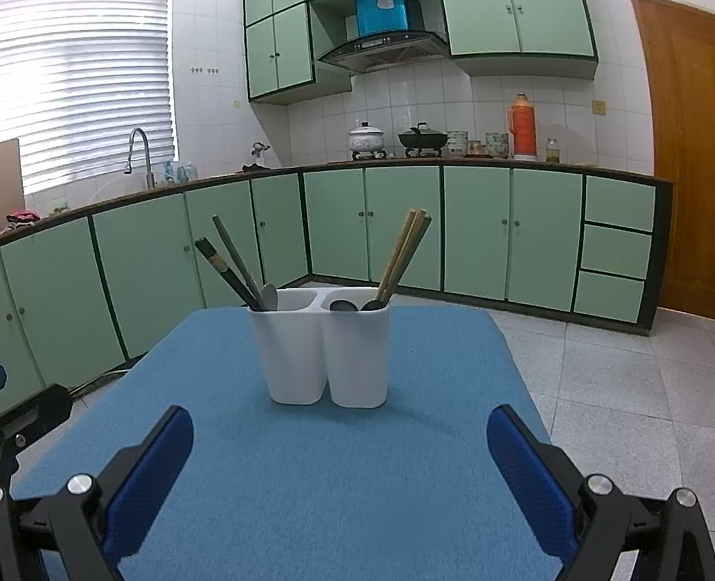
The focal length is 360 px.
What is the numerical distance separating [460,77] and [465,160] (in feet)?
2.654

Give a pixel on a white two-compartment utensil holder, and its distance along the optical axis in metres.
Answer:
[324, 357], 0.390 metres

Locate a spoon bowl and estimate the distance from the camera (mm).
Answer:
(269, 297), 409 mm

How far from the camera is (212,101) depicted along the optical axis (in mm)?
2122

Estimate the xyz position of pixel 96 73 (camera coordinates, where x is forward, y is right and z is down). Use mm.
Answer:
(1380, -1476, -1293)

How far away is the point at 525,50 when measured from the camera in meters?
1.361

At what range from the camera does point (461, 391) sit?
41.3 cm

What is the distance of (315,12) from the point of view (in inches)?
75.81

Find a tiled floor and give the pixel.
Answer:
[661, 396]

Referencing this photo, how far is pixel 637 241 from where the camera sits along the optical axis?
1304 millimetres

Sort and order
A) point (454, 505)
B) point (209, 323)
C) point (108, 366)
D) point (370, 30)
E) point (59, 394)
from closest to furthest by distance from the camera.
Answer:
1. point (59, 394)
2. point (454, 505)
3. point (209, 323)
4. point (108, 366)
5. point (370, 30)

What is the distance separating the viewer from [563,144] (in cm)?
178.8

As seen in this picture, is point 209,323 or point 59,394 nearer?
point 59,394

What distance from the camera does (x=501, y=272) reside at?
1758mm

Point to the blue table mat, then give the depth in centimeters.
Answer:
(339, 513), 26.0 centimeters

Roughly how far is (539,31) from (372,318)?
184.8 centimetres

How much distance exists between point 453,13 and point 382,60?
0.688m

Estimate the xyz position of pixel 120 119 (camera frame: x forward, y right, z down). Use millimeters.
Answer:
(1607, -1373, -1038)

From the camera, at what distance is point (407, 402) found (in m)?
0.402

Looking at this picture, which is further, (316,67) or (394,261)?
(316,67)

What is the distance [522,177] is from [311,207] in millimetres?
1315
